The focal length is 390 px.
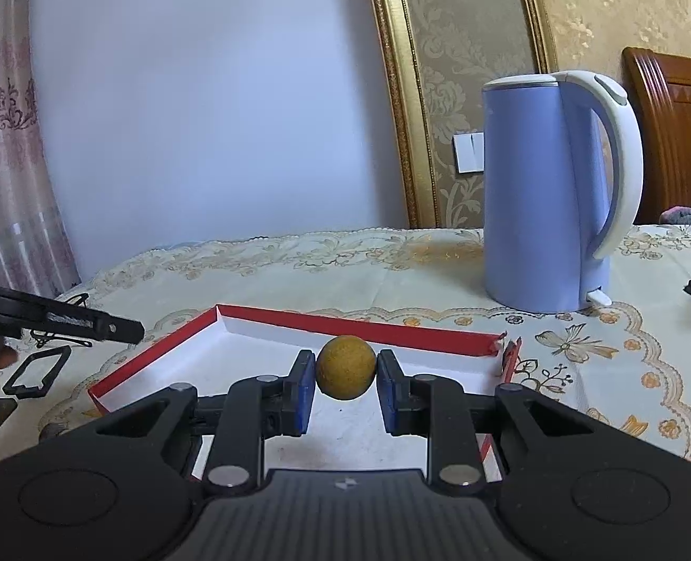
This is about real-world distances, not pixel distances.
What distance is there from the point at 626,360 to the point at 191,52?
1.169 m

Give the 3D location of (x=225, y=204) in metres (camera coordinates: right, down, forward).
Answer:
(-0.339, -0.214, 1.069)

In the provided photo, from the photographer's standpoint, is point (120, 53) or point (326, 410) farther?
point (120, 53)

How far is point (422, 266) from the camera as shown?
52.3 centimetres

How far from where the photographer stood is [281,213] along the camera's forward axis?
1057 mm

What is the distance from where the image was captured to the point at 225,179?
1042mm

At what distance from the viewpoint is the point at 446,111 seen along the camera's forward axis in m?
0.812

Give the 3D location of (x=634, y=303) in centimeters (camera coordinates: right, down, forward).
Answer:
(29.9, 2.7, 32.9)

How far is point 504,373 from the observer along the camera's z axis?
0.872 ft

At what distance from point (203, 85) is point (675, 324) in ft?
3.731

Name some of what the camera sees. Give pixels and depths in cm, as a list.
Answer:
- round brown-yellow fruit [346,366]: 12.7 cm

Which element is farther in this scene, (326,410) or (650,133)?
(650,133)

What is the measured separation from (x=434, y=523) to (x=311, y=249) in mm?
631

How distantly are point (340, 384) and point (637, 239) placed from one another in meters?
0.556

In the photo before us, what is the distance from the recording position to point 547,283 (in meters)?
0.346

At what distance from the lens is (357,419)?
276mm

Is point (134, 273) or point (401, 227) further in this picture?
point (401, 227)

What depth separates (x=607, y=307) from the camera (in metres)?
0.336
